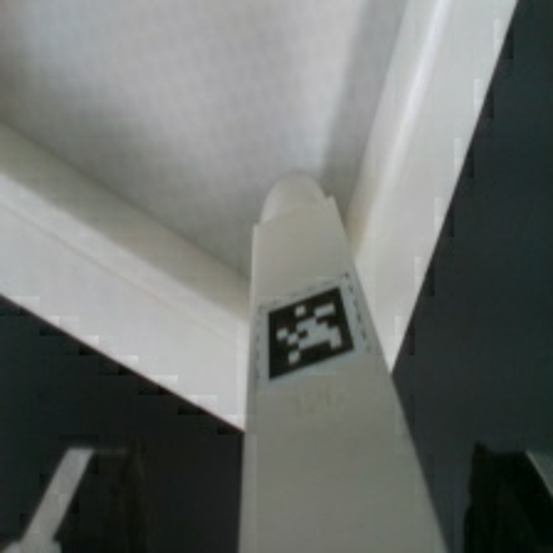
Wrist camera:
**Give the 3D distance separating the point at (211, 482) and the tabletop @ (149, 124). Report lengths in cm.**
Around 10.8 cm, point to point.

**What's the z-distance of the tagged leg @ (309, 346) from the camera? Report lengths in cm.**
Somewhere near 9.4 cm.

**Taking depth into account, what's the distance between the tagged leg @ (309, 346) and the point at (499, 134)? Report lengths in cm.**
Straight line: 12.6 cm.

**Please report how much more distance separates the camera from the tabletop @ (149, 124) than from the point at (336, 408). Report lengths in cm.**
About 8.4 cm further away.

